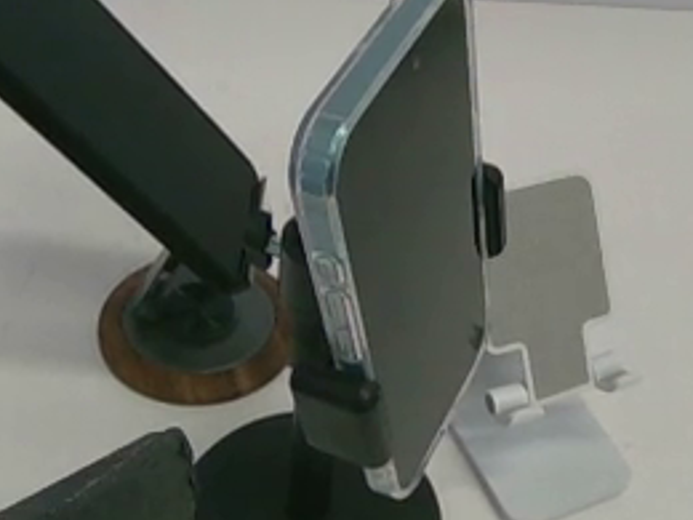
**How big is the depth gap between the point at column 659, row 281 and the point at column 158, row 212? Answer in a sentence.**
Subtracting the depth of the point at column 158, row 212 from that of the point at column 659, row 281 gives 5.7 in.

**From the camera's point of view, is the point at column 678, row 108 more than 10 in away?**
yes

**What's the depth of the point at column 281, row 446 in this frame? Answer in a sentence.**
The estimated depth of the point at column 281, row 446 from the camera is 18.0 in.

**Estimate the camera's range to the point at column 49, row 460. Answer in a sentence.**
Measured from the camera, the point at column 49, row 460 is 18.5 in away.

